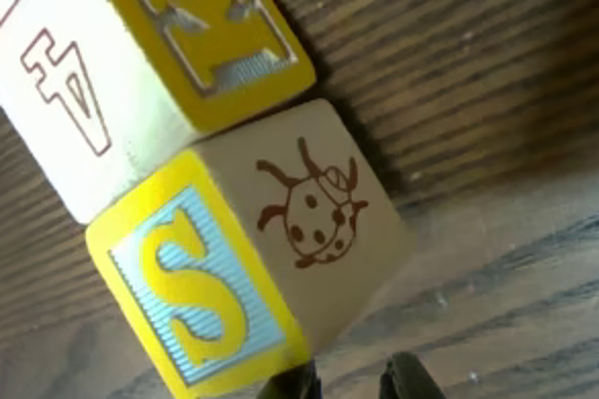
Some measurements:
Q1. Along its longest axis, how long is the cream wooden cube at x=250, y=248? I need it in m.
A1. Approx. 0.043 m

